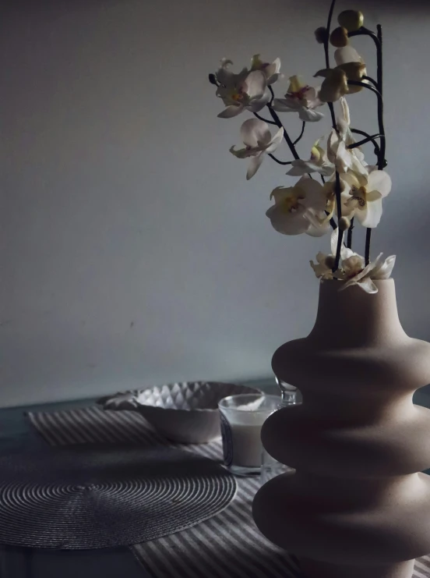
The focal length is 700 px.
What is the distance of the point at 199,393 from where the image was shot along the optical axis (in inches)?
48.1

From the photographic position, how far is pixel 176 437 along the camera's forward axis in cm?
107

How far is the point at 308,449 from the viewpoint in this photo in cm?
61

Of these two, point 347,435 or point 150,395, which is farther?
point 150,395

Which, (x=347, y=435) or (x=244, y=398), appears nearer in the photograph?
(x=347, y=435)

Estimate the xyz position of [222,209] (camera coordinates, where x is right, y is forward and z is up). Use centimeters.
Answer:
(2, 150, 17)

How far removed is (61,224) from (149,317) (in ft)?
0.87

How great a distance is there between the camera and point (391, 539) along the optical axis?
23.0 inches

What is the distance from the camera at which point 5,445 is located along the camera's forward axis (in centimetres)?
109

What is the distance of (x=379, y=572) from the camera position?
604mm

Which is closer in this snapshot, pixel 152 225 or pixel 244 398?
pixel 244 398

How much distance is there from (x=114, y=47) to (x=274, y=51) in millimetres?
354

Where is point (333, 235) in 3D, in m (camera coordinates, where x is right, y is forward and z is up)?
(0.11, 0.63, 0.05)

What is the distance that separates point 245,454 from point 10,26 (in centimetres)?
91

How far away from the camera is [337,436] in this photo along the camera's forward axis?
604mm

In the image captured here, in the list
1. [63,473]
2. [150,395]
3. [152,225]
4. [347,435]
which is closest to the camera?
[347,435]

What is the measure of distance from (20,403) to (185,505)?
0.69 metres

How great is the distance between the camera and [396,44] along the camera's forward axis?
5.36 ft

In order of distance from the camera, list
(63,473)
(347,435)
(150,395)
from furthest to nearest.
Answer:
(150,395) > (63,473) > (347,435)

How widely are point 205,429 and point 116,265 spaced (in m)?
0.51

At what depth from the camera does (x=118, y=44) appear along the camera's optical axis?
138 centimetres

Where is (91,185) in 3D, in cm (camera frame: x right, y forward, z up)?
(-25, 139, 21)
